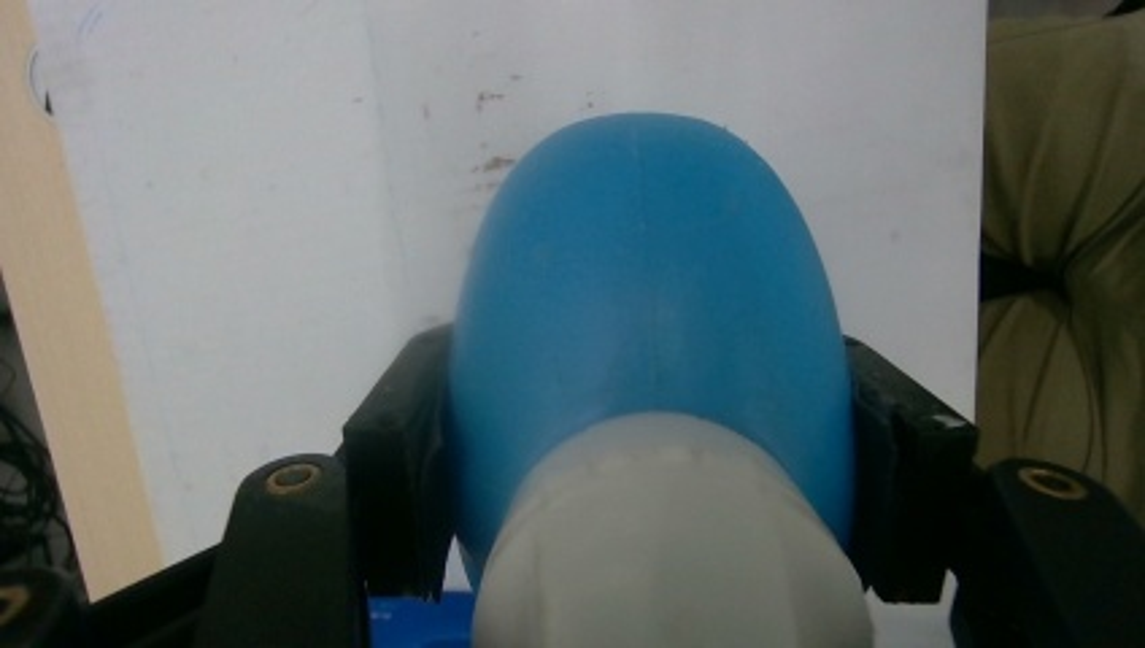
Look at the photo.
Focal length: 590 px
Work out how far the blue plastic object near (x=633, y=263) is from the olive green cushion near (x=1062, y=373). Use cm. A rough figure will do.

47 cm

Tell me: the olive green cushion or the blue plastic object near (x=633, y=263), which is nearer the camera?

The blue plastic object is closer.

